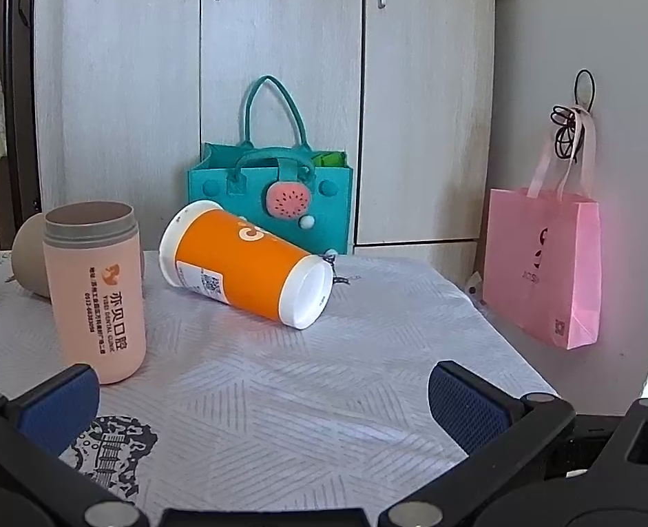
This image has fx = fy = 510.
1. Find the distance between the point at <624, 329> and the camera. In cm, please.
78.1 cm.
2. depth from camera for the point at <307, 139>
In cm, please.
105.6 cm.
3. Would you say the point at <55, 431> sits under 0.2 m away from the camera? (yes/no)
Yes.
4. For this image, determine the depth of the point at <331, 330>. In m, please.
0.424 m.
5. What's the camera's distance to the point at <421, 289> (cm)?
51.8 cm.
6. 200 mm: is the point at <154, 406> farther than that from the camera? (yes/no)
Yes.
